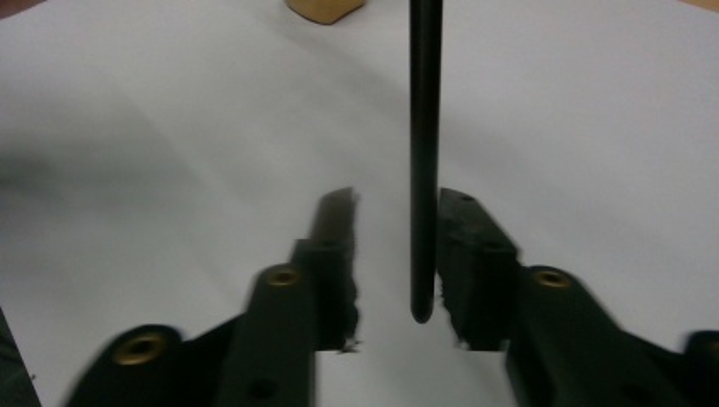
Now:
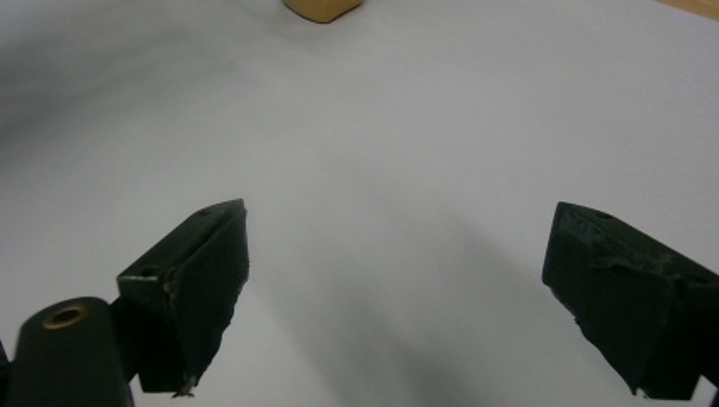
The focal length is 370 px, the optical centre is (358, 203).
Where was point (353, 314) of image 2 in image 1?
[362, 317]
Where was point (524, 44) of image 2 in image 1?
[529, 43]
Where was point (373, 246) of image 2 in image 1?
[381, 249]
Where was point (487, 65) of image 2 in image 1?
[492, 64]
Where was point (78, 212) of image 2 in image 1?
[90, 219]
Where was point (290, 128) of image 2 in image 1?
[296, 131]
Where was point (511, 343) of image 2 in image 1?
hidden
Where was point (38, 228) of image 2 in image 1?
[51, 234]
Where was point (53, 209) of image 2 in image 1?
[65, 216]
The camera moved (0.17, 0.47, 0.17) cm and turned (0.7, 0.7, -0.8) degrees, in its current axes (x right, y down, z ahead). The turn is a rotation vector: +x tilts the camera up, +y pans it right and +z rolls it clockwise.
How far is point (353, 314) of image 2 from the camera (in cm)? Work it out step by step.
Match in image 1: (362, 317)
Lens distortion: small
Corrected for the turn = (362, 317) rotated by (-0.7, -0.7, 0.8) degrees = (356, 322)
Disparity in y = 322 − 314 = 8 px, too small to triangulate
Depth ≈ 18.6 cm
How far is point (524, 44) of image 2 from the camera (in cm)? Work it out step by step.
Match in image 1: (529, 43)
Lens distortion: small
Corrected for the turn = (529, 43) rotated by (-0.7, -0.7, 0.8) degrees = (525, 52)
Disparity in y = 52 − 44 = 8 px, too small to triangulate
Depth ≈ 28.9 cm
